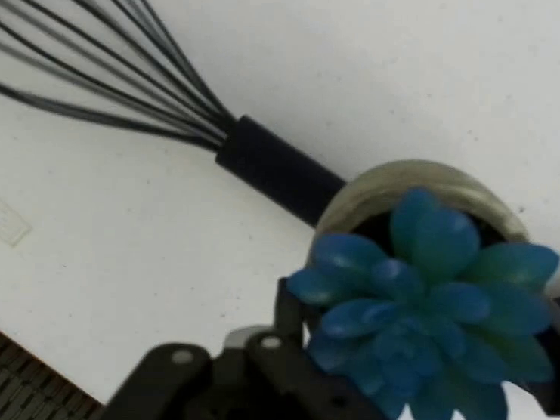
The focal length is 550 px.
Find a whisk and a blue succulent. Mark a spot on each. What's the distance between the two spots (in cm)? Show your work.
Whisk: pixel (66, 32), depth ~ 22.1 cm
Blue succulent: pixel (435, 311), depth ~ 12.6 cm
Difference across the image ~ 16.1 cm
Depth difference = 22.1 - 12.6 = 9.5 cm
Straight-line distance = sqrt(difference across the image**2 + depth difference**2) = sqrt(16.1**2 + 9.5**2) = 18.7 cm
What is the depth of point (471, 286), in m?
0.12
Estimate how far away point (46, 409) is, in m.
0.37
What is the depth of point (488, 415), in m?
0.13
